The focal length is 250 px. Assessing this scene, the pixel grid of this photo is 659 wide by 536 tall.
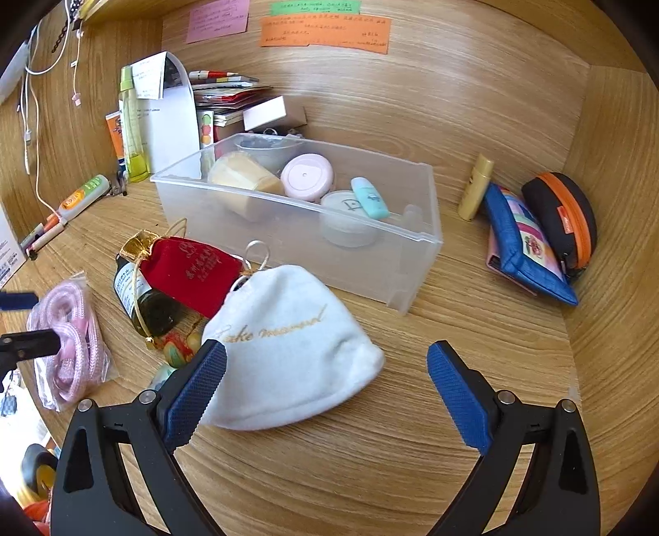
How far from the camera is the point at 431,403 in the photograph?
147 millimetres

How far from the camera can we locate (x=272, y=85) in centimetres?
33.3

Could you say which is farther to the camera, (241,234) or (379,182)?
(379,182)

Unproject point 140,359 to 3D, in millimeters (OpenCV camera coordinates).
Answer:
(-135, 63, 143)

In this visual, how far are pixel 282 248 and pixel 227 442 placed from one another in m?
0.15

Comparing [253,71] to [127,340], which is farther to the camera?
[253,71]

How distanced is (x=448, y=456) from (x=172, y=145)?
19.81 inches

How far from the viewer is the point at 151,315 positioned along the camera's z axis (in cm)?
14.0

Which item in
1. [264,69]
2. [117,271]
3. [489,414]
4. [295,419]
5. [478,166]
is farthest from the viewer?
[264,69]

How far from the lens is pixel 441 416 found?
14.0 cm

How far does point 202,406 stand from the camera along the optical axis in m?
0.08

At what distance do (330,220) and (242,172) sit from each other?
0.427 feet

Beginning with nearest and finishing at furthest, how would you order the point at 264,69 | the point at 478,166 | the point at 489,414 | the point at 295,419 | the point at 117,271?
the point at 489,414 < the point at 295,419 < the point at 117,271 < the point at 478,166 < the point at 264,69

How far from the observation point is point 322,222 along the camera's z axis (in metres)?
0.17

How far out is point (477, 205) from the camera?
308 millimetres

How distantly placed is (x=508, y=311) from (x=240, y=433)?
0.26m

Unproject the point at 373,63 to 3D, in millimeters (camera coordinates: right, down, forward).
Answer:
(70, -305, 270)

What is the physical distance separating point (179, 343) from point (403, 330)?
163mm

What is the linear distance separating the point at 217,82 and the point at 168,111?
0.302 ft

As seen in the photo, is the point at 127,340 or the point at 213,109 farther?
the point at 213,109

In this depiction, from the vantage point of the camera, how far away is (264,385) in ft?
0.39

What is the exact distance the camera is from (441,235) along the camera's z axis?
0.496ft

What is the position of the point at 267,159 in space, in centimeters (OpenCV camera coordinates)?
(-7.9, -15.7, 31.8)
